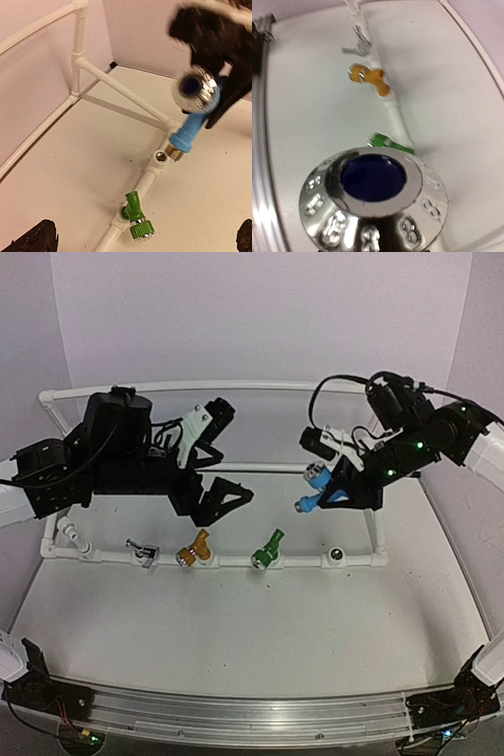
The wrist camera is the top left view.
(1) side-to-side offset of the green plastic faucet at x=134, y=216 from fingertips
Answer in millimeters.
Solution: Left 24 millimeters
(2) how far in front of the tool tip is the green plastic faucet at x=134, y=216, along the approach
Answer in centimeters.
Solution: Around 16.7 centimeters
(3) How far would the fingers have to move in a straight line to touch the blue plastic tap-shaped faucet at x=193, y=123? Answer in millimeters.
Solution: Around 123 millimeters
